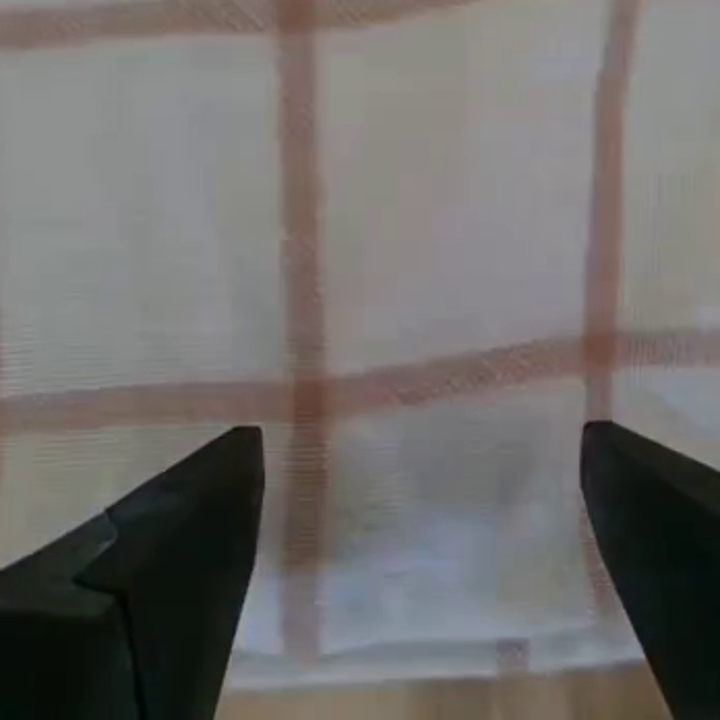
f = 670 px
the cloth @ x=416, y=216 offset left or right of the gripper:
left by 1 mm
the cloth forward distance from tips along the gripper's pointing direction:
22 mm
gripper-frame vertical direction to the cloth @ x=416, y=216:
up
